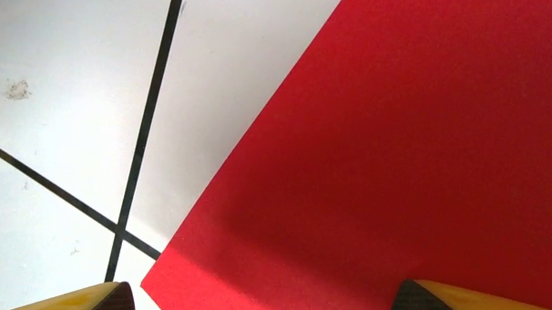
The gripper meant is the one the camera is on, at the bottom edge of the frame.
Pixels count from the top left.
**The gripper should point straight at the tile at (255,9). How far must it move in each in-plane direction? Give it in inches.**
0.1 inches left and 2.6 inches up

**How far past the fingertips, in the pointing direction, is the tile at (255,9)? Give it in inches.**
1.5 inches

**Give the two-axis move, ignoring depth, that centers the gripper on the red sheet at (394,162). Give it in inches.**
1.2 inches right and 1.3 inches up

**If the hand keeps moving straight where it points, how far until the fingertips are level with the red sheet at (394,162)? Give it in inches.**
0.4 inches

